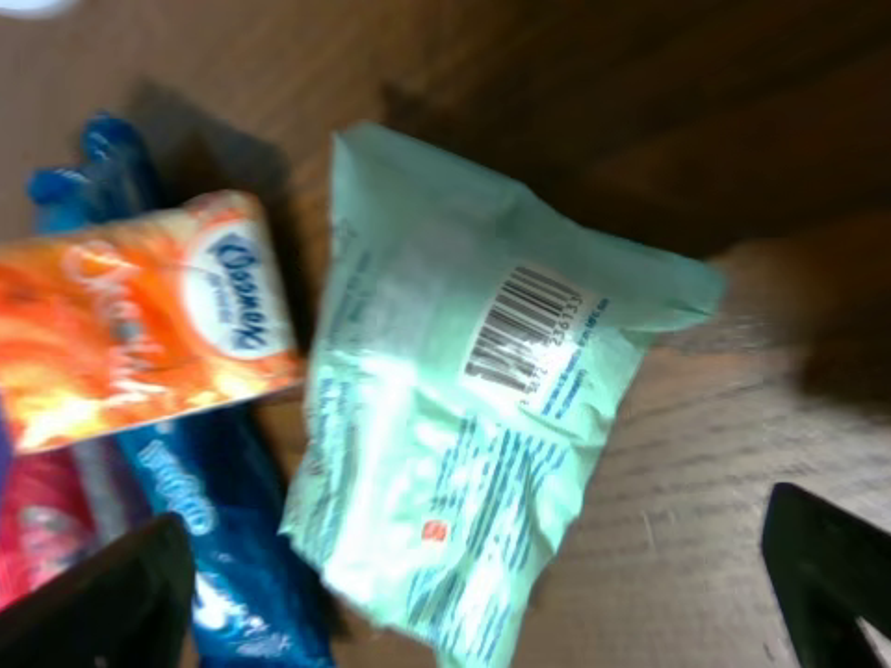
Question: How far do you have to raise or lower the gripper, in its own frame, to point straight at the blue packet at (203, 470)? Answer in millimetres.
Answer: It's 43mm down.

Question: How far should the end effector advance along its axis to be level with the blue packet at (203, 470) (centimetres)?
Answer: Around 7.6cm forward.

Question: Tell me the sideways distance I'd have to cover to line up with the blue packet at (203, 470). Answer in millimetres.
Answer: Best guess: 79mm to the left.

